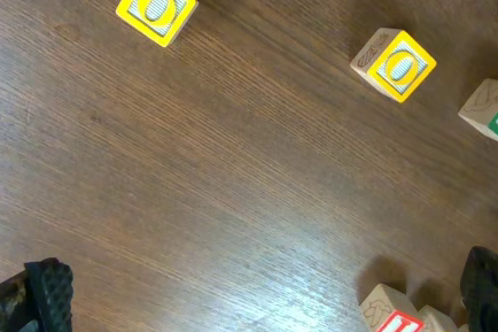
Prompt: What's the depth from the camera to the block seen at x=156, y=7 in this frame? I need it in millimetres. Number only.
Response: 191

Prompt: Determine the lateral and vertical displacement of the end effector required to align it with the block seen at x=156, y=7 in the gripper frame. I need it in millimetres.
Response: left by 50 / up by 52

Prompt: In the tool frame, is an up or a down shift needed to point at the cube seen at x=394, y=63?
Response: up

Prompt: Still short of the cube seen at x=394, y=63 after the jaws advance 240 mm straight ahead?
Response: no

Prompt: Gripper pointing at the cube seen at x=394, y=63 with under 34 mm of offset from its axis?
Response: no

